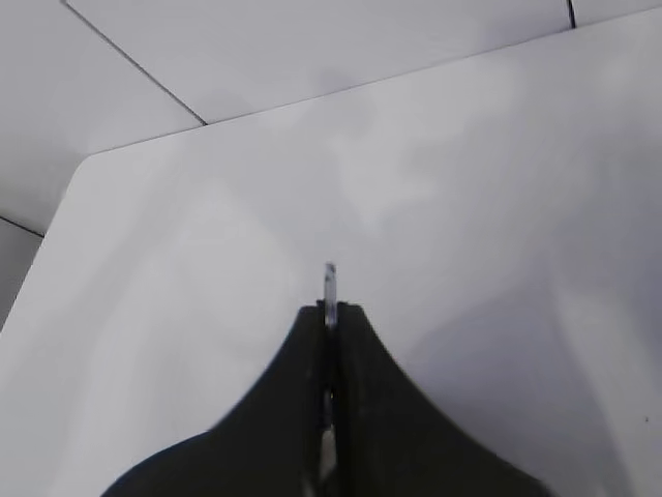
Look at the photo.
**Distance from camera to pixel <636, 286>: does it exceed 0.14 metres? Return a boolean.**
true

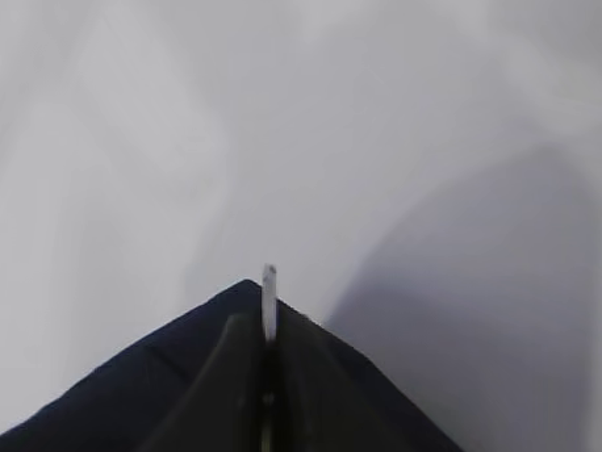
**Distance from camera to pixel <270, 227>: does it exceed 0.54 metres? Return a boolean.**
false

